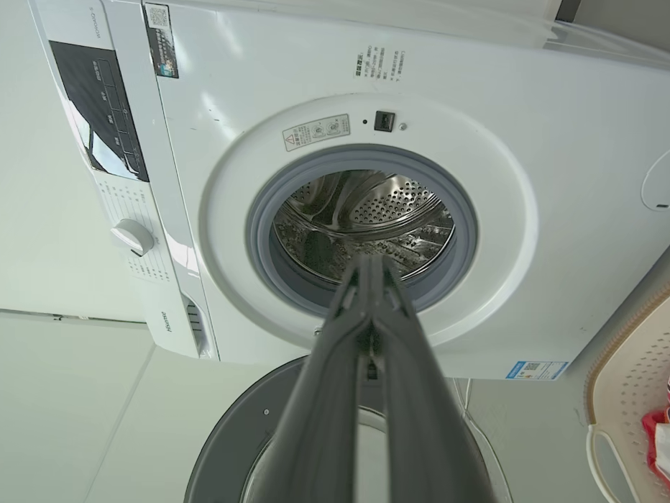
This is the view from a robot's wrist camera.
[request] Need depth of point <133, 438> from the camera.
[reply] 1354 mm
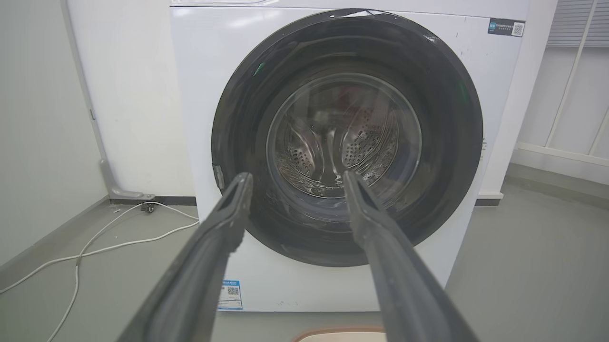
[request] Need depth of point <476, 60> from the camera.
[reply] 397 mm
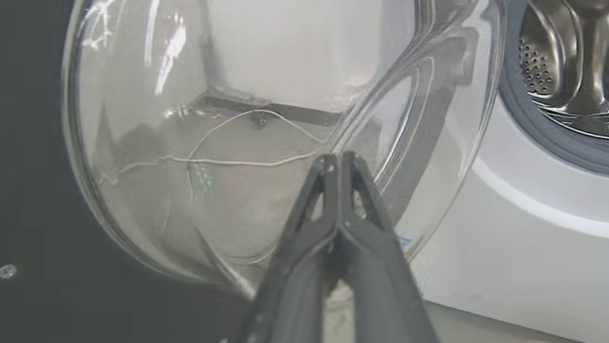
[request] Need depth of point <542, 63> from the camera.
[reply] 780 mm
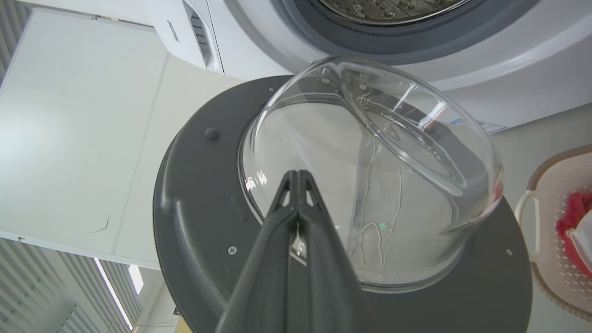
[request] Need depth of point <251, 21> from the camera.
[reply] 377 mm
